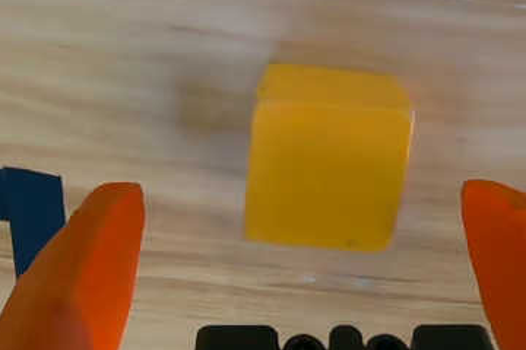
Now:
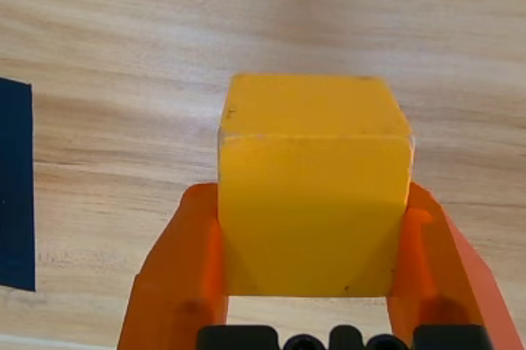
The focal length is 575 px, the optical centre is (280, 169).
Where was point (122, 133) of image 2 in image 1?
[176, 232]
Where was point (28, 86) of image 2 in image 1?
[57, 179]
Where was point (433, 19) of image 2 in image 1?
out of view
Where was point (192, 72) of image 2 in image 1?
hidden
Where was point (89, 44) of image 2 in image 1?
[132, 127]
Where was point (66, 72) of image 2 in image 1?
[104, 161]
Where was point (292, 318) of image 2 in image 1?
out of view
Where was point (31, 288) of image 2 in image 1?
out of view
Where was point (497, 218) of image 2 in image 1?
out of view
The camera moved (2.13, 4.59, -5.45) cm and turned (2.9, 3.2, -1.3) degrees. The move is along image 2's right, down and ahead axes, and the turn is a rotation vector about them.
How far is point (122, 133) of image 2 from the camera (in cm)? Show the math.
Match in image 1: (176, 232)
Lens distortion: small
With the camera's turn undone = (176, 232) rotated by (-2.9, -3.2, 1.3) degrees = (140, 260)
Parallax in y = 260 − 133 = 127 px
Pixels from centre = 260 − 169 = 91 px
Depth = (focal length × move down − pixels from centre × move ahead) / parallax = (575 × 4.59 − 91 × (-5.45)) / 127 = (2639.25 − (-495.95)) / 127 = 3135.2 / 127 = 24.7 cm
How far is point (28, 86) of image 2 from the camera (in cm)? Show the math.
Match in image 1: (57, 179)
Lens distortion: small
With the camera's turn undone = (57, 179) rotated by (-2.9, -3.2, 1.3) degrees = (18, 203)
Parallax in y = 203 − 86 = 117 px
Pixels from centre = 203 − 169 = 34 px
Depth = (focal length × move down − pixels from centre × move ahead) / parallax = (575 × 4.59 − 34 × (-5.45)) / 117 = (2639.25 − (-185.3)) / 117 = 2824.55 / 117 = 24.1 cm
